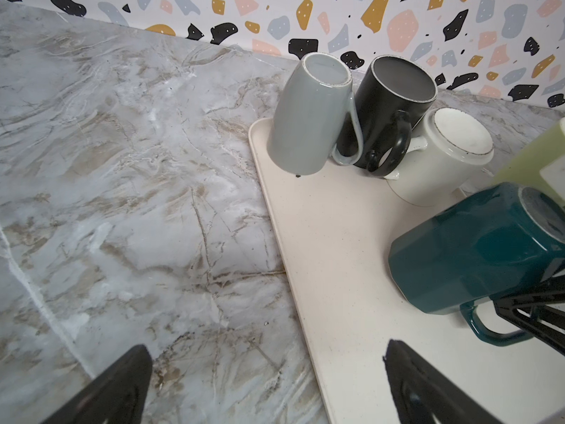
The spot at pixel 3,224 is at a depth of 19.8 cm.
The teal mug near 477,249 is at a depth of 18.1 cm.
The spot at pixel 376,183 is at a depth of 31.9 cm.
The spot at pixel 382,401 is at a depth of 19.6 cm.
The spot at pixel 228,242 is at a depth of 23.6 cm.
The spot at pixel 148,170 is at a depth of 25.8 cm.
